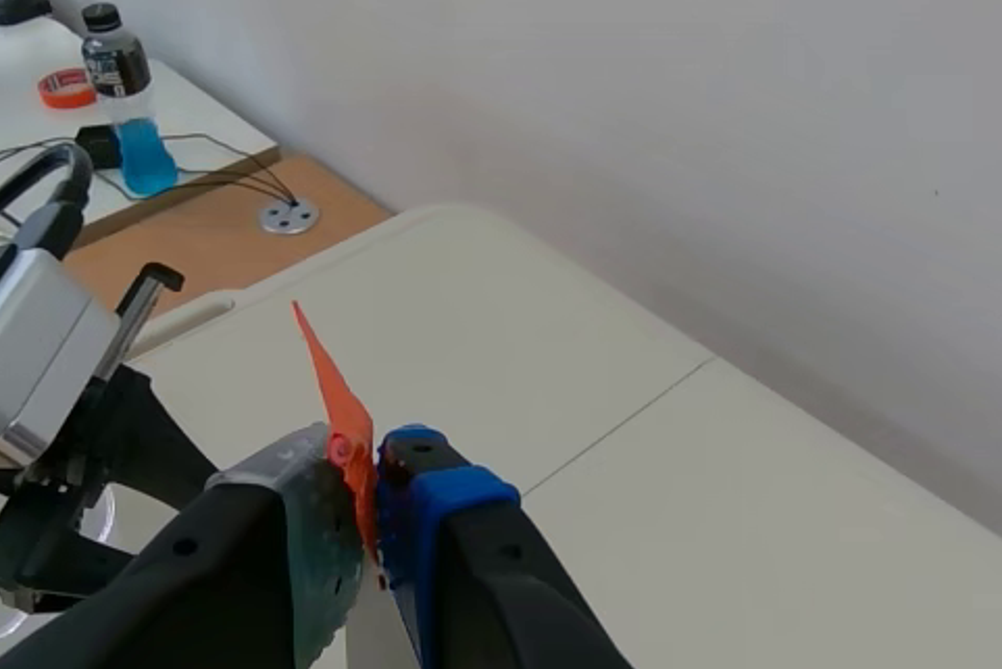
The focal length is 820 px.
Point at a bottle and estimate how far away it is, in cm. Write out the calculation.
Position in the image: (113, 51)
Endpoints: (96, 5), (158, 191)
Span in pixels = √((158 − 96)² + (191 − 5)²) = 196 px
Actual span ≈ 21.9 cm
Depth = focal length × actual span ÷ span in pixels = 820 × 21.9 ÷ 196 = 91.6 cm
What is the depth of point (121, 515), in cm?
47.1
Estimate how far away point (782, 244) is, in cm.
62.7
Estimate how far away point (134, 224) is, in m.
1.018
